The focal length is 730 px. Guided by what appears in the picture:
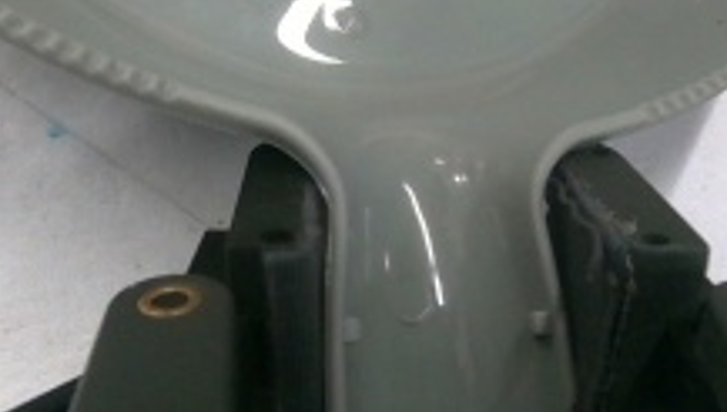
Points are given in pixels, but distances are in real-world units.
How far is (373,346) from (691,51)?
7.0 centimetres

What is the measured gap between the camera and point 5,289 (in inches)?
4.36

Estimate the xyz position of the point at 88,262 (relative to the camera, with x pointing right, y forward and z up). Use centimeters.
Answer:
(-4.3, 11.4, -0.9)

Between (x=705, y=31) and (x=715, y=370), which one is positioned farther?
(x=705, y=31)

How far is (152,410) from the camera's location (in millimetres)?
62

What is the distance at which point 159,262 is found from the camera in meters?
0.116

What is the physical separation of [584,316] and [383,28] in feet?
0.206

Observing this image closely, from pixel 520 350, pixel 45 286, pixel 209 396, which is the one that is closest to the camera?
pixel 209 396

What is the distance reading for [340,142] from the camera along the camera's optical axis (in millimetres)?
107

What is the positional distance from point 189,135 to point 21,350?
1.65 inches

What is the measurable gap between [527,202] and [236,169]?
48mm

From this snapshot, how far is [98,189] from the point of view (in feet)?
0.385

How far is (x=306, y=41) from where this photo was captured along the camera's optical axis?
122 mm

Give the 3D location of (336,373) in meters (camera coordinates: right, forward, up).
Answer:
(-0.003, 0.088, -0.021)

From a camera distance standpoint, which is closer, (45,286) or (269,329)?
(269,329)

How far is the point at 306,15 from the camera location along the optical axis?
12.3cm

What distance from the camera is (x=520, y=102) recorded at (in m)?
0.117

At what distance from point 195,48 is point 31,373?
55mm

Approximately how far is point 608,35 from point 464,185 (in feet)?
0.158

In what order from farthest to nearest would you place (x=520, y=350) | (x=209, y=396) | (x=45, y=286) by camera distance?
(x=45, y=286)
(x=520, y=350)
(x=209, y=396)

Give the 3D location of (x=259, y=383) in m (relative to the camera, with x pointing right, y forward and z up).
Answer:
(-0.012, 0.083, -0.020)

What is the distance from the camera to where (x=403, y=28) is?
0.413 ft
